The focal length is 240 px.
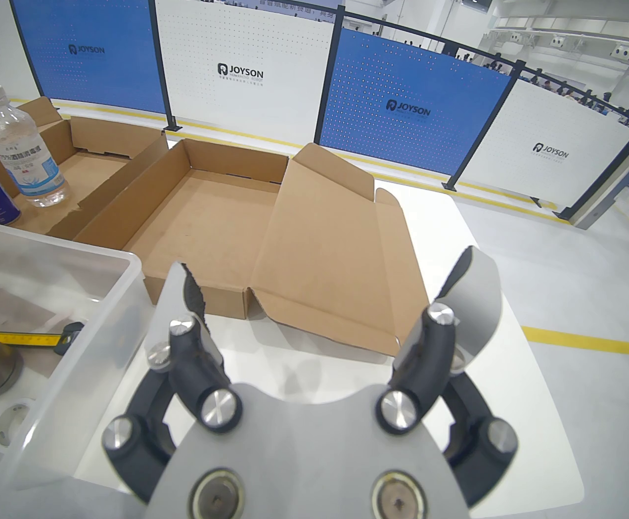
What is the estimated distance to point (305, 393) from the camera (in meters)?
0.26

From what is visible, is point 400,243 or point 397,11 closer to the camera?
point 400,243

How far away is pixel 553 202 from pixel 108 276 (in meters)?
3.65

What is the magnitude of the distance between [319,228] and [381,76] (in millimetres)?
2168

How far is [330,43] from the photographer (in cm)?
174.3

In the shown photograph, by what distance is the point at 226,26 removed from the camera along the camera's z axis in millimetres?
1716

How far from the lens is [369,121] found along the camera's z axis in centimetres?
213.6

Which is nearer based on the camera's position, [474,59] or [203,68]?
[474,59]

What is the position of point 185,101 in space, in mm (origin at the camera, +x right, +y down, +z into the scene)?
(-1262, -1544, 2167)

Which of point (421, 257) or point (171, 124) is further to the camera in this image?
point (171, 124)

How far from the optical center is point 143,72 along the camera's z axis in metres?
1.99

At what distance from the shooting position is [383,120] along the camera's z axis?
6.921 ft

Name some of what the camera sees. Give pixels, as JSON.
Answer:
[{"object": "clear bottle", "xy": [27, 157]}]

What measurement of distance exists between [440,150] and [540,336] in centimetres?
177.7

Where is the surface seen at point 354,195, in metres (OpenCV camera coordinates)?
(0.085, -0.134, 0.489)

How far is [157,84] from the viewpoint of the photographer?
2.05m

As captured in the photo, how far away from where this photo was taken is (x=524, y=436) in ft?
0.87

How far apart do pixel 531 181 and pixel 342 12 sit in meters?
2.39
